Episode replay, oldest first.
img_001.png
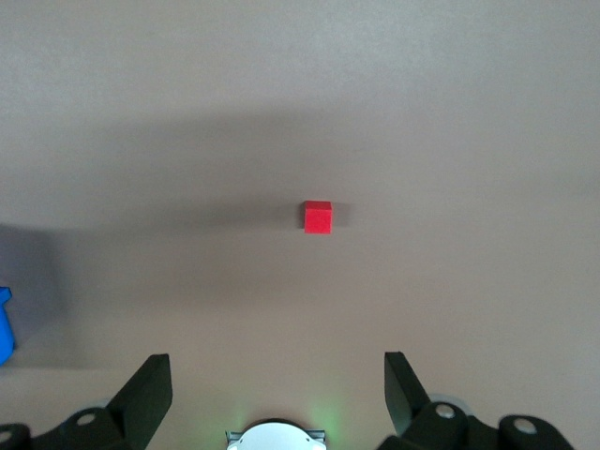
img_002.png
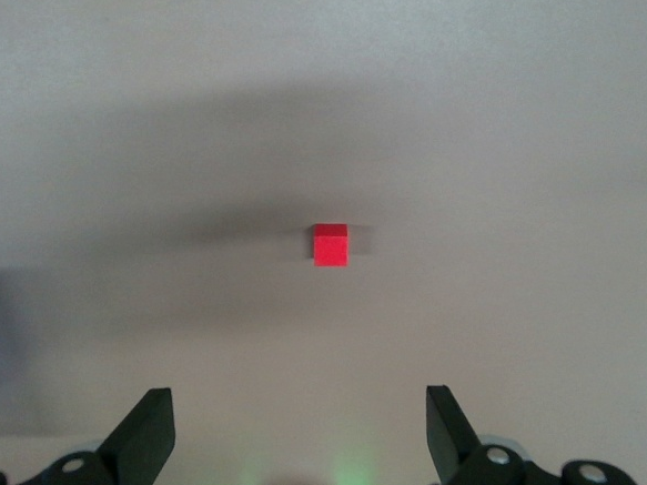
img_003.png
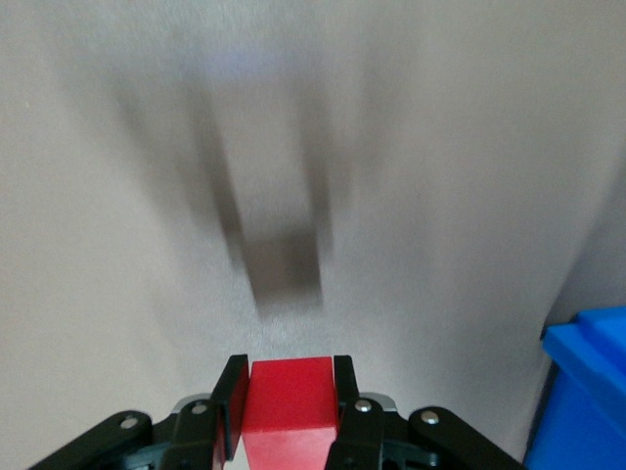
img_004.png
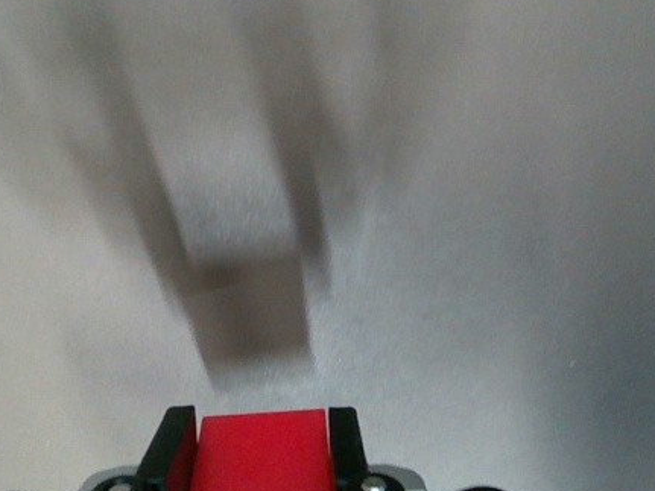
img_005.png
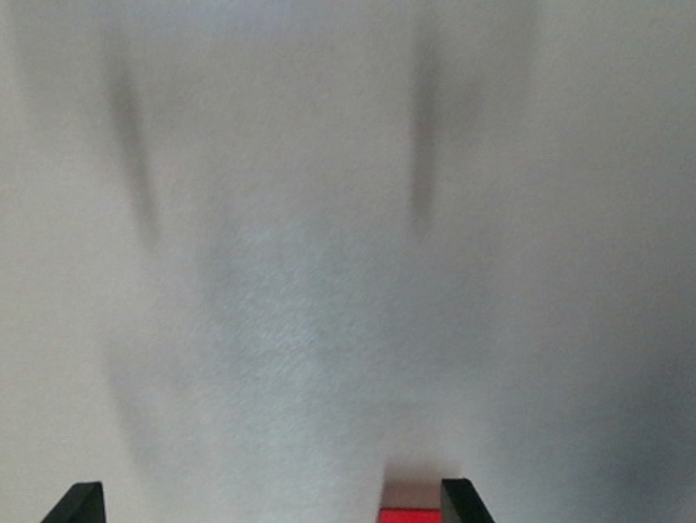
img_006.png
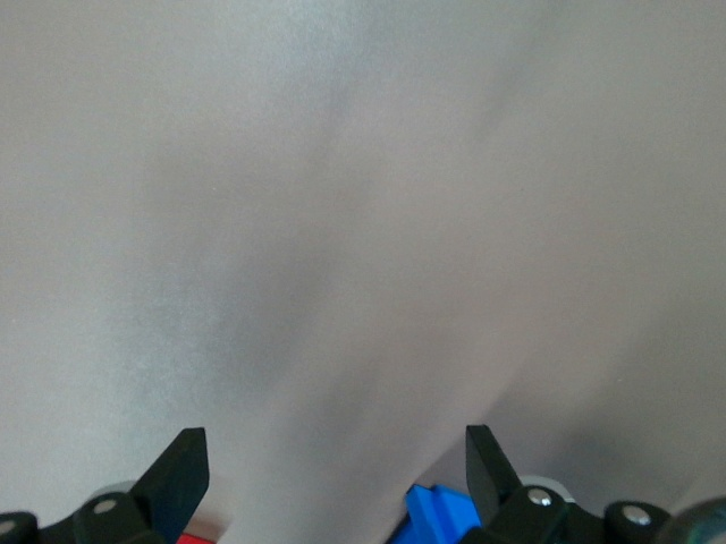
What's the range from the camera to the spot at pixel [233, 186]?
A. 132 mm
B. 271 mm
B
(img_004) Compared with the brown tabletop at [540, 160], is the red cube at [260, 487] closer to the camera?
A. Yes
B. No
A
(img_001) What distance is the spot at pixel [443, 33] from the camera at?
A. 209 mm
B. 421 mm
B
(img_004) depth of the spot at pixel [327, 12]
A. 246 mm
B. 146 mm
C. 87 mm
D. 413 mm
B
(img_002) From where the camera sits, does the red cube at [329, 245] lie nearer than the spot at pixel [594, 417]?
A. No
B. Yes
B
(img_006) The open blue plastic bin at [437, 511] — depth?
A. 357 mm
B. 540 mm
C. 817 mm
A
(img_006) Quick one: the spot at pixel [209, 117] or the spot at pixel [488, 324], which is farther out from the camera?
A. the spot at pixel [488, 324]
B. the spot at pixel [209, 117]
A
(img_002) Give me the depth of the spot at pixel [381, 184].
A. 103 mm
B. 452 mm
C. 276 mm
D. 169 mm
B
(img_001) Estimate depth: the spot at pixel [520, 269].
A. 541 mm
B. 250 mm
A
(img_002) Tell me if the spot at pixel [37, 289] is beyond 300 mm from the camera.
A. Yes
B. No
A
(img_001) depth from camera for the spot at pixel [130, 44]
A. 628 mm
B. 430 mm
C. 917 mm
B
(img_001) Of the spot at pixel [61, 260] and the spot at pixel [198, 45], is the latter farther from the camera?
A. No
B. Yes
A
